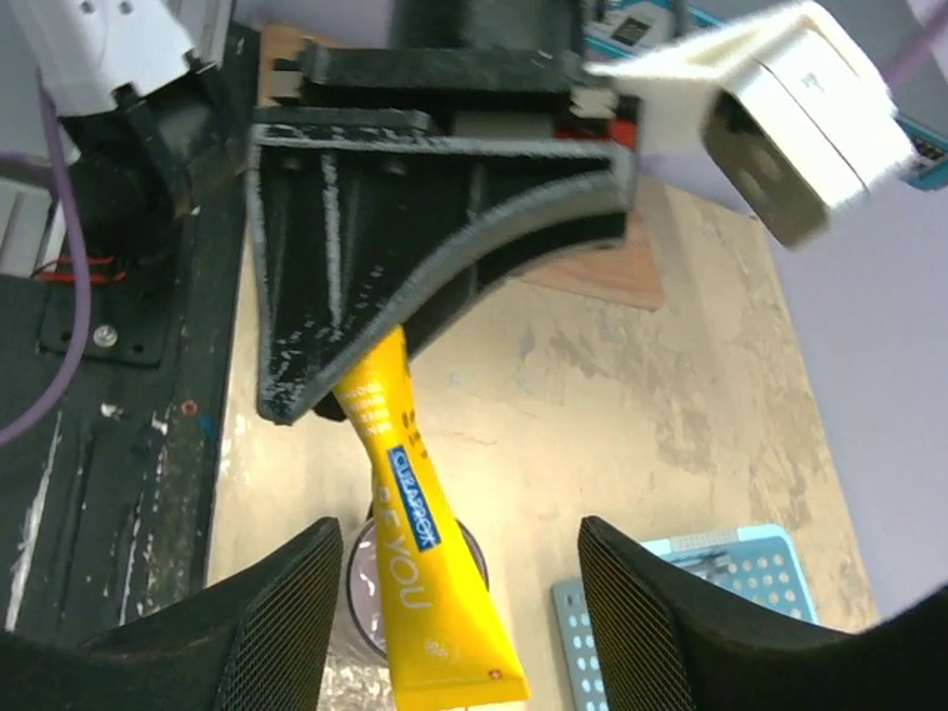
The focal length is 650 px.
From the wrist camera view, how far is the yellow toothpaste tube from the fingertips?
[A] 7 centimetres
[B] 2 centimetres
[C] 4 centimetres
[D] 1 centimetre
A
